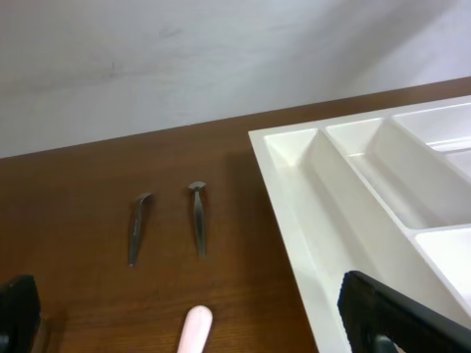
the grey utensil located at <197, 185> approach-axis distance ahead of gripper ... 0.31 metres
